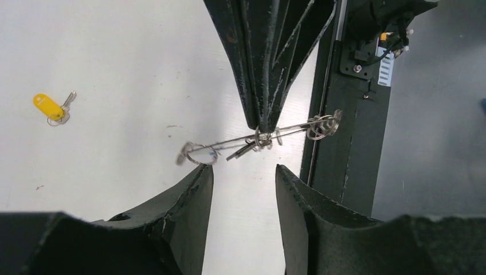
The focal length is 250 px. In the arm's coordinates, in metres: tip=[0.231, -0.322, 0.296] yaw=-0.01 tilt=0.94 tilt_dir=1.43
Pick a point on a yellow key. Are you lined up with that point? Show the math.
Yellow key: at (44, 103)
Spot straight below the gripper: (218, 158)
Offset right in the image ≈ -0.263 m
Offset up in the image ≈ 0.083 m
Image right, in the arm's axes = (cos(yaw), sin(yaw)) = (cos(-0.01), sin(-0.01)) = (1.000, -0.010)
Image up, in the arm's axes = (-sin(yaw), cos(yaw)) = (0.010, 1.000)
Move = offset right × image right + offset up × image up = -0.263 × (1.000, -0.010) + 0.083 × (0.010, 1.000) = (-0.262, 0.086) m
Goal = tip + move = (0.231, -0.322) + (-0.262, 0.086) = (-0.031, -0.236) m
Distance to move = √((-0.262)² + 0.086²) = 0.276 m
Lined up (within 0.02 m)? 0.276 ≥ 0.02, so no
